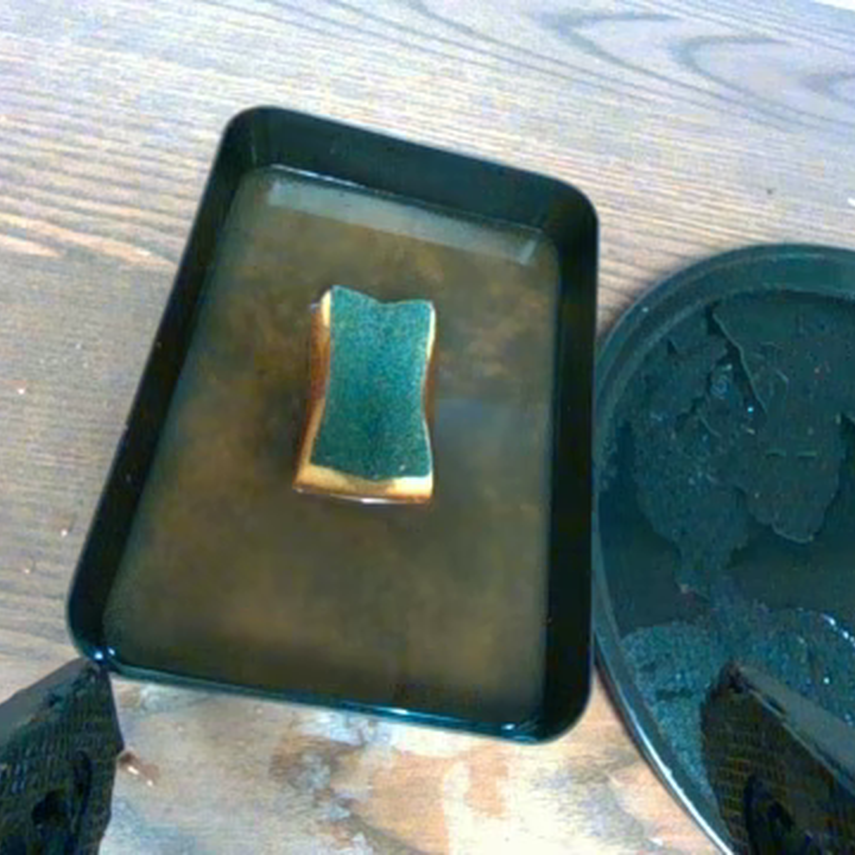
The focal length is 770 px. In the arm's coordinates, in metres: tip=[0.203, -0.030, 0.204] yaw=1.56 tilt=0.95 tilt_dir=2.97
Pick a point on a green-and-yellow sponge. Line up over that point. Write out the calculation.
Green-and-yellow sponge: pixel (376, 395)
Spot straight below the gripper: (279, 782)
Gap right in the image ≈ 0.025 m
Gap up in the image ≈ 0.147 m
Image right, in the arm's axes = (cos(yaw), sin(yaw)) = (cos(1.56), sin(1.56)) = (0.011, 1.000)
Image up, in the arm's axes = (-sin(yaw), cos(yaw)) = (-1.000, 0.011)
Move = gap right × image right + gap up × image up = 0.025 × (0.011, 1.000) + 0.147 × (-1.000, 0.011) = (-0.147, 0.027) m
Target = tip + move = (0.203, -0.030) + (-0.147, 0.027) = (0.056, -0.003) m
Distance to move = √((-0.147)² + 0.027²) = 0.149 m
Lined up before the move (within 0.02 m)? 0.149 ≥ 0.02, so no
